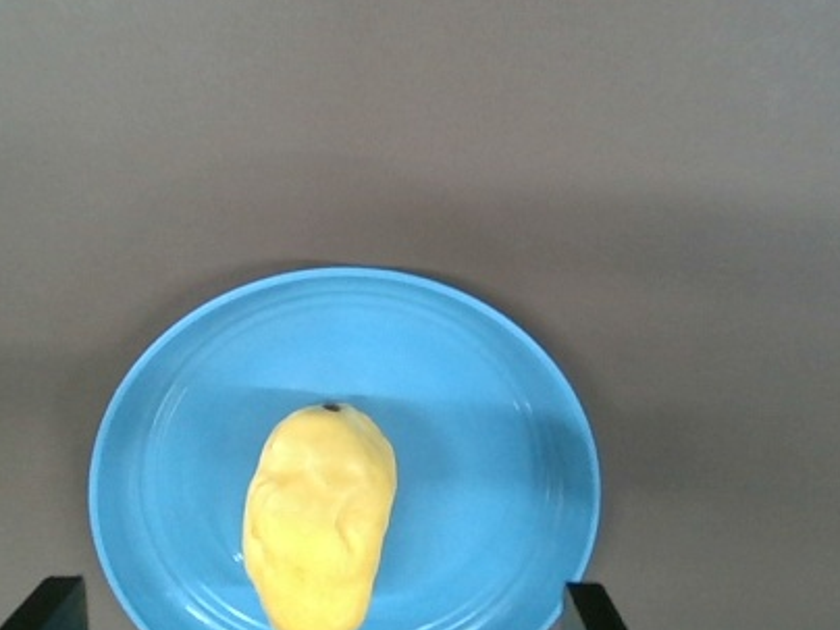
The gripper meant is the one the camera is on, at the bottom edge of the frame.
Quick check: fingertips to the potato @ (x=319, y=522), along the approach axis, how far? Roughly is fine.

11 centimeters.

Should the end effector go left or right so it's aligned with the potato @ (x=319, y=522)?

Left.

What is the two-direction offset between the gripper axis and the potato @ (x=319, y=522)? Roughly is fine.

1 centimeter left, 3 centimeters down.

